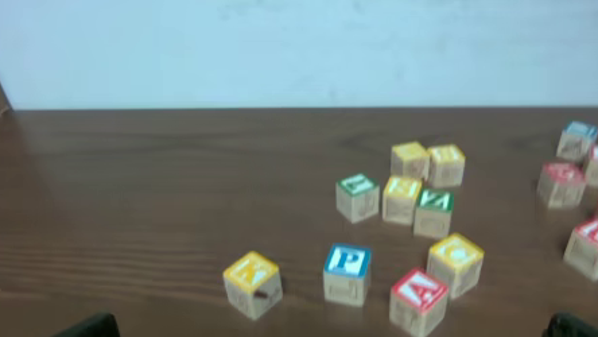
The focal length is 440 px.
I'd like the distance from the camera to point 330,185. In camera coordinates, point 330,185 has a depth of 0.46 meters.
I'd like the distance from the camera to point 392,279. In camera coordinates, point 392,279 has a depth of 0.34 meters.
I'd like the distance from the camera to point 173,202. In camera coordinates, point 173,202 has a depth of 0.45 meters.
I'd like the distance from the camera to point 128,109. In camera coordinates, point 128,109 has a depth of 0.67 meters.
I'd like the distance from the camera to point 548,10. In camera coordinates, point 548,10 has a depth of 0.51 meters.
